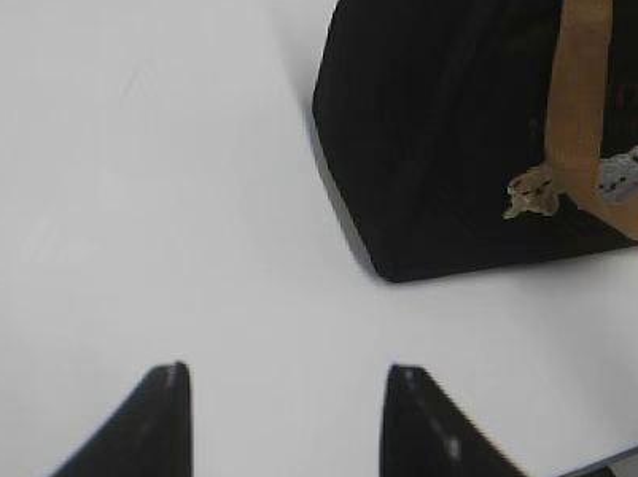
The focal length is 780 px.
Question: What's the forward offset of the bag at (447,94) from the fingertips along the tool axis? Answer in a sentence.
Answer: The bag at (447,94) lies ahead of the gripper tips, along the gripper axis, by 159mm.

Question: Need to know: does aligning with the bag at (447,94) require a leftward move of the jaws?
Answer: No

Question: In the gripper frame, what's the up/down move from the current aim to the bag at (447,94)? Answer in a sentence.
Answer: Seen from the wrist camera, the bag at (447,94) sits off the gripper axis vertically, at 18mm up.

